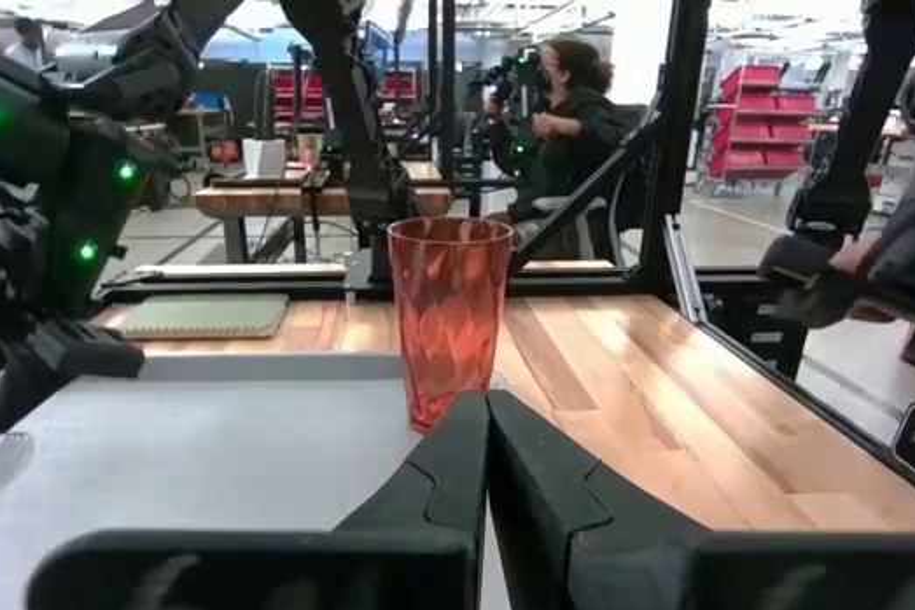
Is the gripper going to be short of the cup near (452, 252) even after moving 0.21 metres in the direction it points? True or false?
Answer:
True
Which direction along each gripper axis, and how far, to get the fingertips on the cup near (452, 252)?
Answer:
Left 0.002 metres, down 0.032 metres, forward 0.276 metres
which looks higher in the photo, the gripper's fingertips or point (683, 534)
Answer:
The gripper's fingertips
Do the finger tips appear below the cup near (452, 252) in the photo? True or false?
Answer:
True
